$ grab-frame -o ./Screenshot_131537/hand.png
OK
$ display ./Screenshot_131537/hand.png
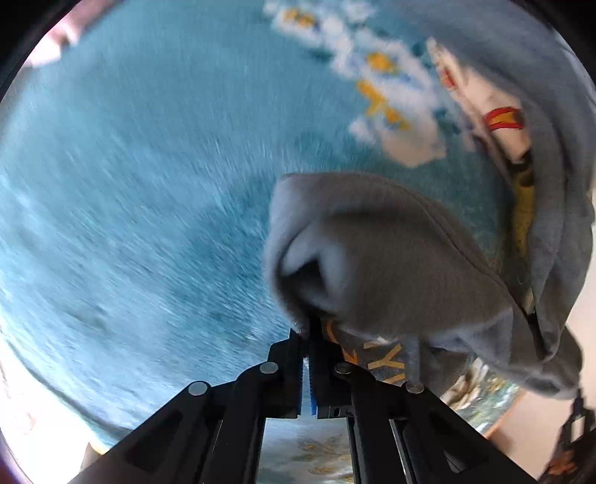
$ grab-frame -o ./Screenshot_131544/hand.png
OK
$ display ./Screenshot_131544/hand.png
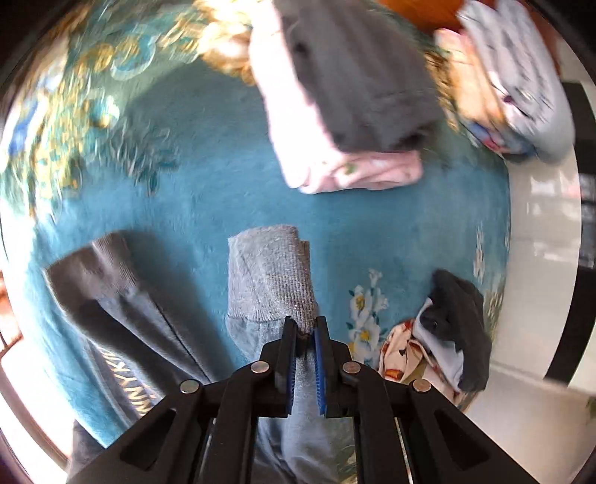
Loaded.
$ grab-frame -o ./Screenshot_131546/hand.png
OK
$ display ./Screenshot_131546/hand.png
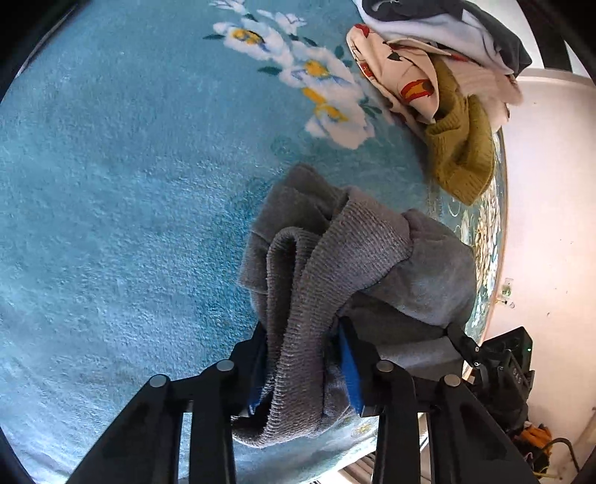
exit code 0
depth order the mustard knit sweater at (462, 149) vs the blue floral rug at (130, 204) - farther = mustard knit sweater
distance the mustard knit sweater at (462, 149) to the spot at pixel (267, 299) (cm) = 29
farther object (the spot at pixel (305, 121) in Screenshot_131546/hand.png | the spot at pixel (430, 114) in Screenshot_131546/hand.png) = spot at pixel (430, 114) in Screenshot_131546/hand.png
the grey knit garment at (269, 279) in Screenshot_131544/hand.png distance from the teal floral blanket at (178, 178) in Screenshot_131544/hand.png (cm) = 15
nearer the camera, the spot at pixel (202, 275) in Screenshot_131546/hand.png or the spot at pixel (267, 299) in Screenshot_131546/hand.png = spot at pixel (267, 299) in Screenshot_131546/hand.png
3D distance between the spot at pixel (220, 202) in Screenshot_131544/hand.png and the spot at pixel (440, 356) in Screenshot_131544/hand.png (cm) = 45
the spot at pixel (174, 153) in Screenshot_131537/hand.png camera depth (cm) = 9
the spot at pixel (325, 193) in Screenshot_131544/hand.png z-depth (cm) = 28
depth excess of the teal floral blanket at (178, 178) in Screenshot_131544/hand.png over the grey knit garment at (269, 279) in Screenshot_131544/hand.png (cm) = 6
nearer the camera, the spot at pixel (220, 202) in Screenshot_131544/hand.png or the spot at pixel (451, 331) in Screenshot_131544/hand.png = spot at pixel (220, 202) in Screenshot_131544/hand.png
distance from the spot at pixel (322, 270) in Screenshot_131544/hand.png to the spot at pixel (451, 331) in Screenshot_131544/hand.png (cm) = 29
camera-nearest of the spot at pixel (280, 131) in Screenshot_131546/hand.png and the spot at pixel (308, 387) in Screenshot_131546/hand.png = spot at pixel (308, 387) in Screenshot_131546/hand.png
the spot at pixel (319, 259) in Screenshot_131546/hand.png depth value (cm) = 10
